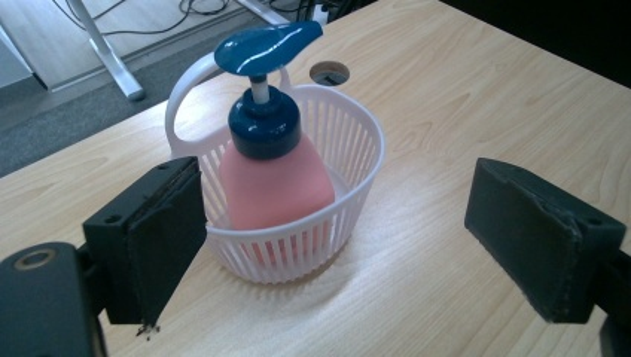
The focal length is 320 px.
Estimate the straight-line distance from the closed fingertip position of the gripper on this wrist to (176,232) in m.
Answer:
0.055

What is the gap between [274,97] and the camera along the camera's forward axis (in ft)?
0.518

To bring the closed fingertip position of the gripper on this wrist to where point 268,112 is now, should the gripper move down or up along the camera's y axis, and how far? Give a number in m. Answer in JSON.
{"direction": "up", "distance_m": 0.034}

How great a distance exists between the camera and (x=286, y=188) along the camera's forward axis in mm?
180

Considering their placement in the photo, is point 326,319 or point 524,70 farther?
point 524,70

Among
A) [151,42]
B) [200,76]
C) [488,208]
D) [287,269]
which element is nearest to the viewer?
[488,208]

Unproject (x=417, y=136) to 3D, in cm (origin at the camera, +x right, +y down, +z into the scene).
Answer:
(10.5, -4.4, 33.4)

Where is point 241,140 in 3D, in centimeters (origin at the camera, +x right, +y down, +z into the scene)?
(-3.7, -1.9, 16.3)

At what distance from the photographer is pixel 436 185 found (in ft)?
0.982

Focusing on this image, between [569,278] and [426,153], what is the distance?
0.868ft

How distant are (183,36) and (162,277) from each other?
1.724m

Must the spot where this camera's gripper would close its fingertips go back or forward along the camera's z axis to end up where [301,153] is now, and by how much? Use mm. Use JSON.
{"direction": "forward", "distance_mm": 68}

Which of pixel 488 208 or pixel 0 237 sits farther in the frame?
pixel 0 237

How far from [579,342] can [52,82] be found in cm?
175.8

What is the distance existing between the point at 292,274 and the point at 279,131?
0.115 metres

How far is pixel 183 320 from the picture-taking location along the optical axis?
9.12 inches

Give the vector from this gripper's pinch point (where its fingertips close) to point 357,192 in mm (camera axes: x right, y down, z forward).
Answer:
(14, 6, 74)

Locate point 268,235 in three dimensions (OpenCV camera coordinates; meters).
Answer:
(-0.025, 0.030, 0.171)

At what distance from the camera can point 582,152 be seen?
0.321 metres

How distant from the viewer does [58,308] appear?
0.051 meters

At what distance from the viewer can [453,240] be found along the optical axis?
26.8 centimetres

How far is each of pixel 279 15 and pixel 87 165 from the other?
1.523 metres

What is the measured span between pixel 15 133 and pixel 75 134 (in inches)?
8.47

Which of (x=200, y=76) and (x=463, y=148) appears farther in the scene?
(x=463, y=148)

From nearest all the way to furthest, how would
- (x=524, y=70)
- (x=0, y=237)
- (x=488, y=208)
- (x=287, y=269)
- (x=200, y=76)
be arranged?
1. (x=488, y=208)
2. (x=200, y=76)
3. (x=287, y=269)
4. (x=0, y=237)
5. (x=524, y=70)

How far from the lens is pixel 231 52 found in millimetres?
134

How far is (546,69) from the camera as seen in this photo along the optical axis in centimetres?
39.8
